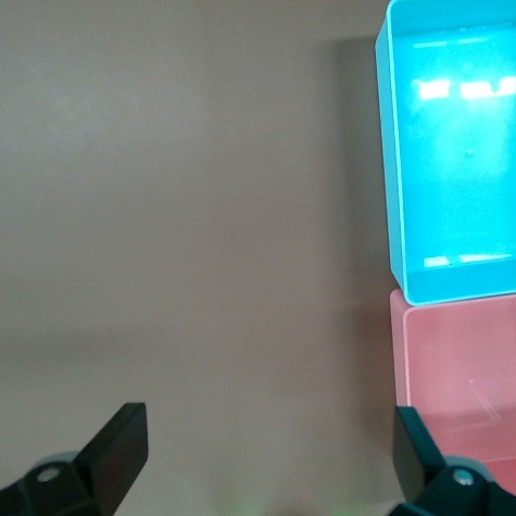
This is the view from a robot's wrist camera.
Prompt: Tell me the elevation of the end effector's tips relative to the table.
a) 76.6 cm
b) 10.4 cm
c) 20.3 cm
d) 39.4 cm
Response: d)

